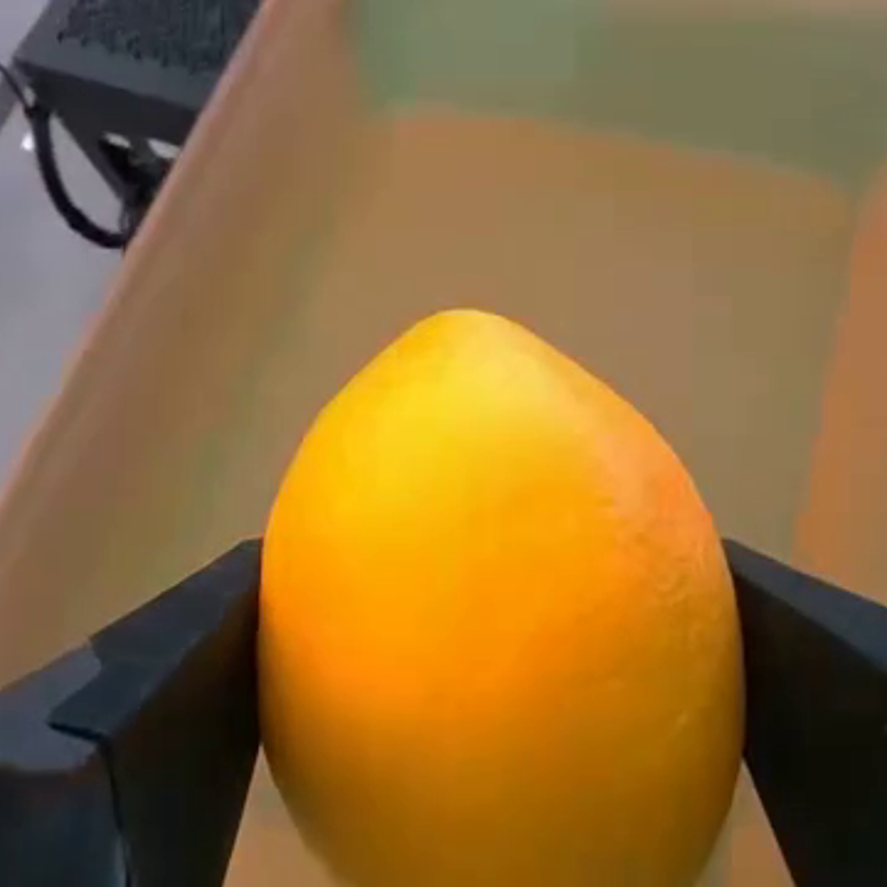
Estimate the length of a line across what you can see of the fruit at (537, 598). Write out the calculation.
Real size ≈ 5.1 cm
Opposite edges: (262, 598), (733, 598)
Apparent size = 733 − 262 = 471 px
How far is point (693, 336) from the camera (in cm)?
23.6
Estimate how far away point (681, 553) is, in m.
0.08
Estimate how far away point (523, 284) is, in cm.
25.1
